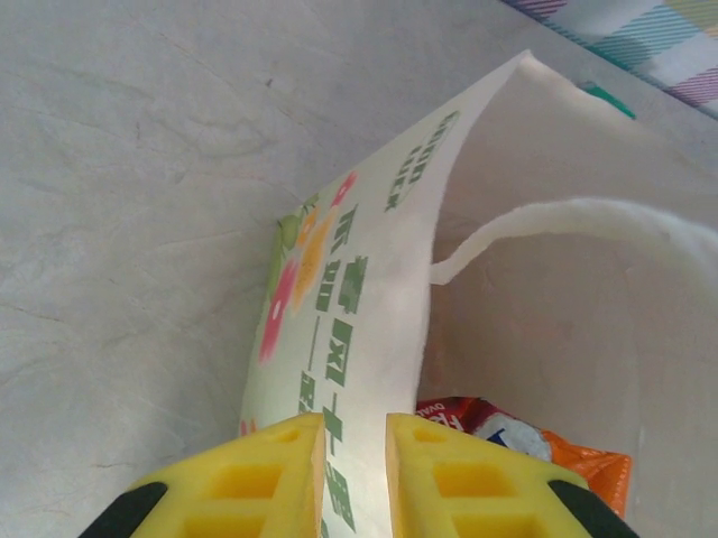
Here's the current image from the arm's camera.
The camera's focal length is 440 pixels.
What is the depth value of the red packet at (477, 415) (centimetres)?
~20.6 centimetres
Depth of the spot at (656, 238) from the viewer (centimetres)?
~19.0 centimetres
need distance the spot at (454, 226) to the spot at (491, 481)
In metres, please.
~0.224 metres
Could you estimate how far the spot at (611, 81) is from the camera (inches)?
~23.2 inches
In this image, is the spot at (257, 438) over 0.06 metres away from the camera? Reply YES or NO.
YES
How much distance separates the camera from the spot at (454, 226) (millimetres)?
~279 millimetres
